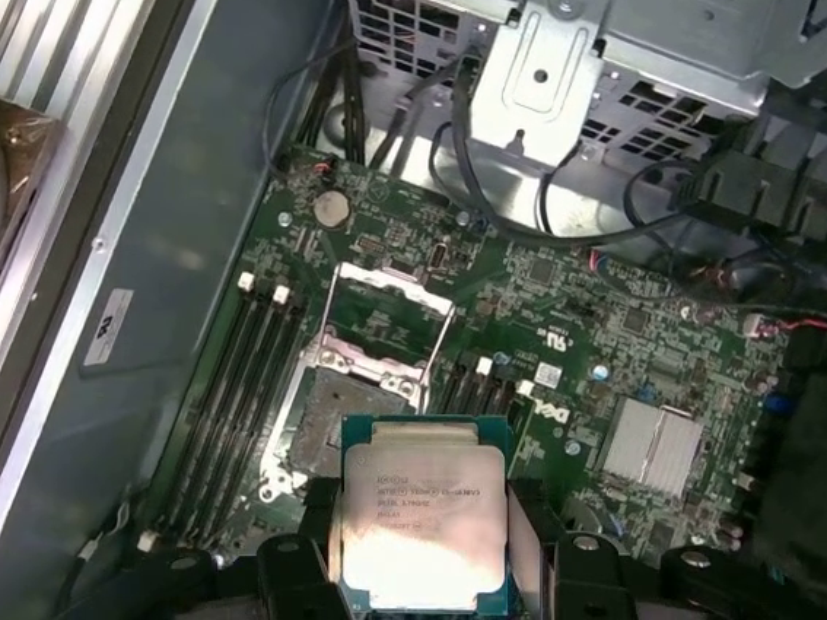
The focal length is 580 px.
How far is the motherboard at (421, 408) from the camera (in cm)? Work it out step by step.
Actual size: about 30.3 cm
Edges: (210, 332), (727, 520)
Size in pixels = sqrt((727 - 210)^2 + (520 - 332)^2) = 550 px
Depth = focal length * actual size / size in pixels = 580 * 30.3 / 550 = 32.0 cm
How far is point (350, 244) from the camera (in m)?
0.33
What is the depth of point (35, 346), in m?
0.18
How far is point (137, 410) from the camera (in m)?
0.27
